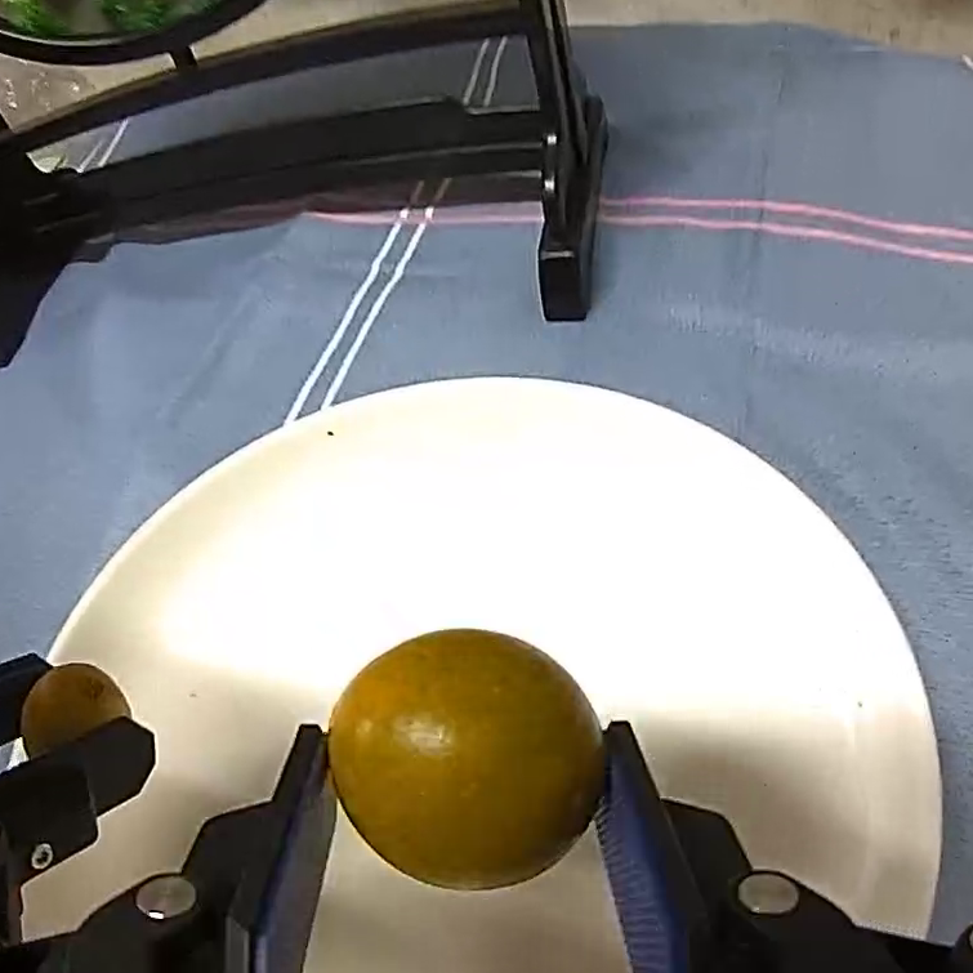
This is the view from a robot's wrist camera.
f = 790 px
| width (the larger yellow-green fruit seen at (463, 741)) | 0.04 meters |
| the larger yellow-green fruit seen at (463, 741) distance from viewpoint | 0.10 meters |
